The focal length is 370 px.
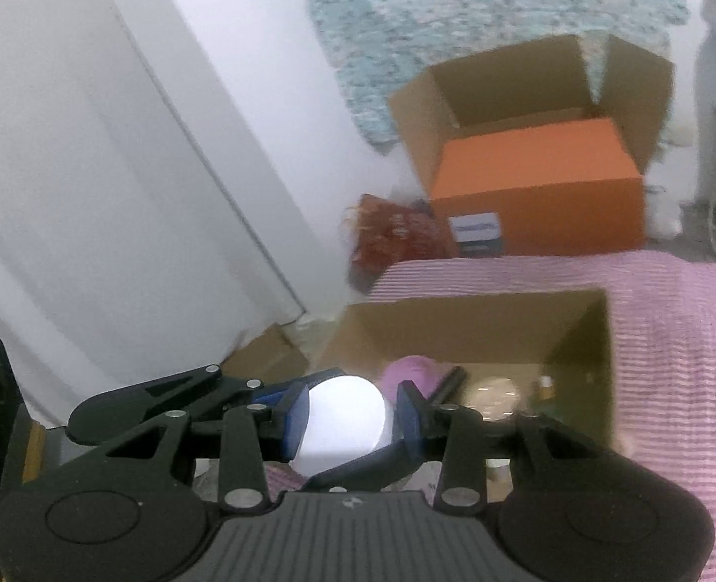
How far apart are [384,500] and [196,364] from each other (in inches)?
51.93

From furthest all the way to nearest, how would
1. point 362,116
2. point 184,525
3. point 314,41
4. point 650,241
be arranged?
point 362,116, point 314,41, point 650,241, point 184,525

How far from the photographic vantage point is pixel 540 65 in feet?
2.359

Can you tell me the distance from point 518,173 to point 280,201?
74.9 centimetres

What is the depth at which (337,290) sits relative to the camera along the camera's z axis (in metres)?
1.342

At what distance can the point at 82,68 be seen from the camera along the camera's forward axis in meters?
0.772

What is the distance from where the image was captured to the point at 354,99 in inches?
52.89

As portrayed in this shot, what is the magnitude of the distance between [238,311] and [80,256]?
24.64 inches

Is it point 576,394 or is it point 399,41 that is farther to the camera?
point 399,41

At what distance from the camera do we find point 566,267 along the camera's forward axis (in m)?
0.475

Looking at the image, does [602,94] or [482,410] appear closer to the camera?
[482,410]

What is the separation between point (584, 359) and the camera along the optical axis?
1.158 feet

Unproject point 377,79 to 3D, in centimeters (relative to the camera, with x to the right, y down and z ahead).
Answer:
(7.9, -81.8, 127.7)

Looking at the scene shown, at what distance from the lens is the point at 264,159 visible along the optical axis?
1036 millimetres

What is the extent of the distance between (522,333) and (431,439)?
0.322 metres

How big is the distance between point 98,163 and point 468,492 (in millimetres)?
1247

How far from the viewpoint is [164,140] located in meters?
1.044

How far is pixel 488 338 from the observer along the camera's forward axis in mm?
398

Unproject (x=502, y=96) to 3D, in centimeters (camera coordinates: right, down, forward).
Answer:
(38.1, -51.4, 83.1)

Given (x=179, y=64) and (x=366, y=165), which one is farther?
(x=366, y=165)

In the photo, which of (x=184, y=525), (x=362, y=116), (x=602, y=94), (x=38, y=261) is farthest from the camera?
(x=362, y=116)

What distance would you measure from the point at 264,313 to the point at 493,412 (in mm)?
1218

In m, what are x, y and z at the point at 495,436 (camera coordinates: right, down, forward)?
(0.035, 0.037, 0.085)
